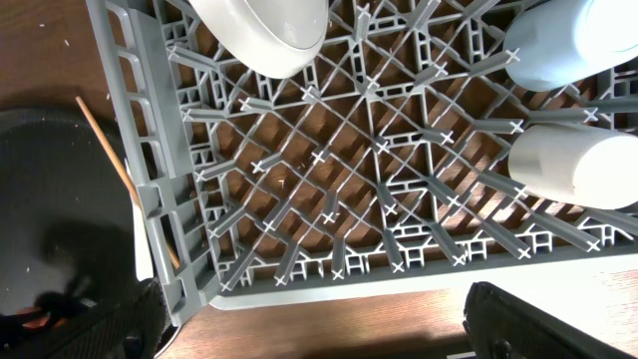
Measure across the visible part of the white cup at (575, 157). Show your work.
Real size ≈ 6.4 cm
Edges: (569, 202), (581, 124)
Size in pixels = √((581 − 569)² + (202 − 124)²) = 79 px
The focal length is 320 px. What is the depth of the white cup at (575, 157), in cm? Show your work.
Depth = focal length × real size / size in pixels = 320 × 6.4 / 79 = 25.9 cm
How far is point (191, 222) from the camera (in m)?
0.362
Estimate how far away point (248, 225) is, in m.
0.386
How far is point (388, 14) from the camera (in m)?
0.323
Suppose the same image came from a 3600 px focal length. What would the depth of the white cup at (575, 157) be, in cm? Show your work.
Depth = focal length × real size / size in pixels = 3600 × 6.4 / 79 = 291.6 cm
